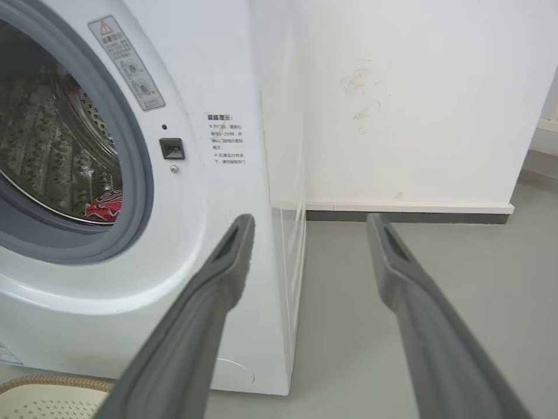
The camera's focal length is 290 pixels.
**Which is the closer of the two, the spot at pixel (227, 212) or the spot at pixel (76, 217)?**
the spot at pixel (227, 212)

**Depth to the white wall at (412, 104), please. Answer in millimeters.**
771 millimeters

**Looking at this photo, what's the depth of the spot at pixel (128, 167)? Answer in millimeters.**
323 millimeters

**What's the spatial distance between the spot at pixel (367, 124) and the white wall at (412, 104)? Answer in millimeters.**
136 millimeters

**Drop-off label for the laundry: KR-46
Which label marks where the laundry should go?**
The laundry should go to KR-46.

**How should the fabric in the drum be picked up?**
Pinch a loose fold and lift gently.

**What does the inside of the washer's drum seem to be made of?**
Shiny metal, likely steel.

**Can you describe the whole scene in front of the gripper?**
A white front-loading washing machine stands on a grey floor with its drum opening in view. Some red fabric lies inside the drum, and part of a light-coloured basket shows at the bottom left. Behind the machine is a white surface with a few scuff marks, and two grey gripper fingers reach in from the bottom.

